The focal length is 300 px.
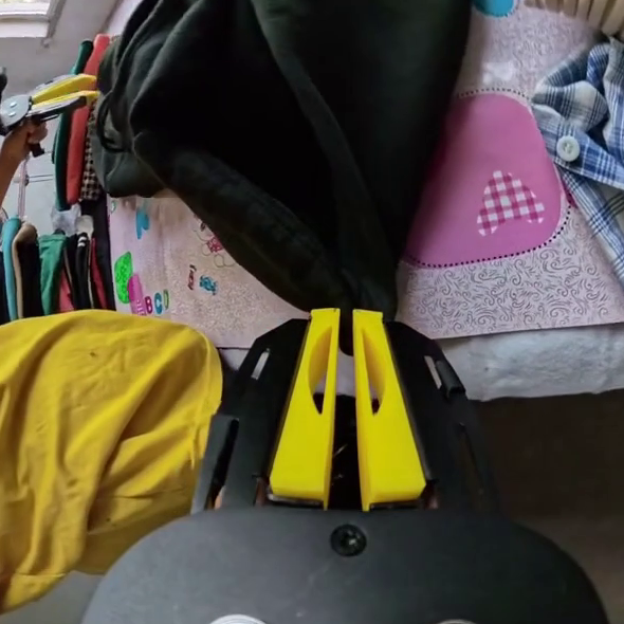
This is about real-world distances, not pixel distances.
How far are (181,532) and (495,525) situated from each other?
0.197 feet

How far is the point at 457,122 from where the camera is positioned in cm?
17.2

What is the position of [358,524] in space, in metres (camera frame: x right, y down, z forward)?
(0.008, 0.039, 0.046)

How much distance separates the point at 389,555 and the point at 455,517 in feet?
0.05

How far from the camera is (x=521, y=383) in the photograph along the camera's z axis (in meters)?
0.17

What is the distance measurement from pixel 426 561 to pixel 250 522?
0.03 m

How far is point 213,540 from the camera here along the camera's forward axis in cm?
4.4

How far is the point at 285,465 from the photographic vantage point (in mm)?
63

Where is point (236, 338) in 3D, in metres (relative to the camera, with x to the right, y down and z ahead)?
(-0.095, 0.033, 0.361)

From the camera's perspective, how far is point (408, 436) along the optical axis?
67 millimetres

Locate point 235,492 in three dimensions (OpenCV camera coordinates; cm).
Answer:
(-1.8, 4.0, 5.8)

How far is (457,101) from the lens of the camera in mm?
168

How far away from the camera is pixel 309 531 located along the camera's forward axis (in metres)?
0.04

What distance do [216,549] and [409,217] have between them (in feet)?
0.70

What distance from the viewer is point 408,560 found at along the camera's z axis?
0.126 ft

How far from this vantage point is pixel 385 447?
0.215 feet
